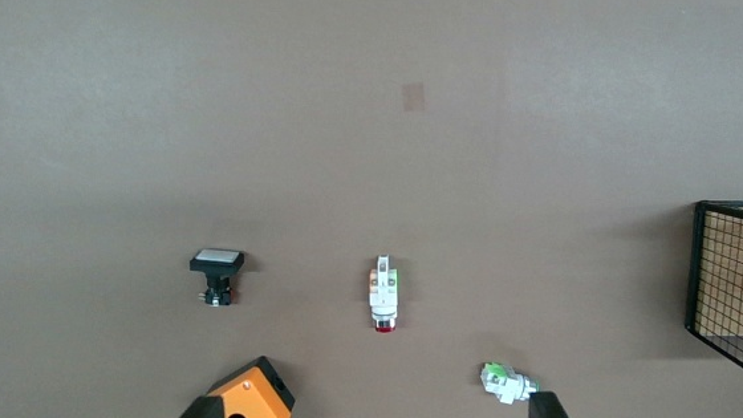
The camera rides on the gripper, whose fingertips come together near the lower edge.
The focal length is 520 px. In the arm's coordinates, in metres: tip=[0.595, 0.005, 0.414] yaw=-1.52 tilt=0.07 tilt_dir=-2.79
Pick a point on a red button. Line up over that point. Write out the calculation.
Red button: pixel (385, 296)
Going straight down, the gripper lands at: (396, 208)
Offset right in the picture ≈ -0.014 m
Offset up in the picture ≈ -0.090 m
Picture right, in the arm's axes = (cos(yaw), sin(yaw)) = (cos(-1.52), sin(-1.52)) = (0.051, -0.999)
Picture up, in the arm's axes = (-sin(yaw), cos(yaw)) = (0.999, 0.051)
Move = offset right × picture right + offset up × picture up = -0.014 × (0.051, -0.999) + (-0.090) × (0.999, 0.051) = (-0.091, 0.009) m
New position = tip + move = (0.595, 0.005) + (-0.091, 0.009) = (0.504, 0.014) m
Length of the move = √((-0.091)² + 0.009²) = 0.091 m
Lined up before the move (within 0.02 m)? 0.091 ≥ 0.02, so no
